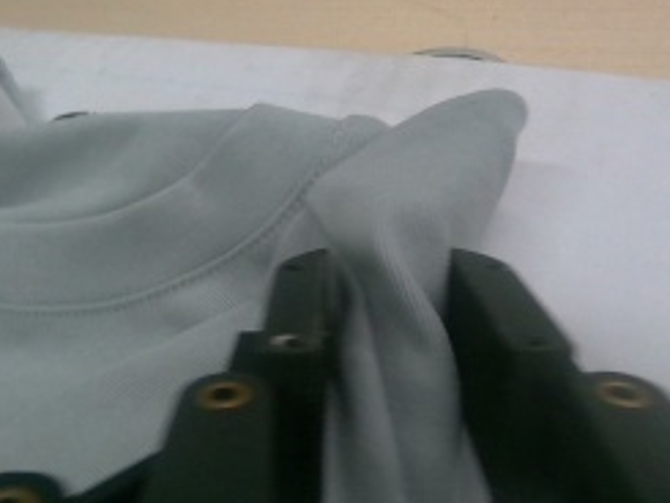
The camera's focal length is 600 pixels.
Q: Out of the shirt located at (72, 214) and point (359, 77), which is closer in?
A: the shirt located at (72, 214)
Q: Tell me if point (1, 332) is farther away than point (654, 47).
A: no
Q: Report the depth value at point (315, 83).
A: 18.2 cm
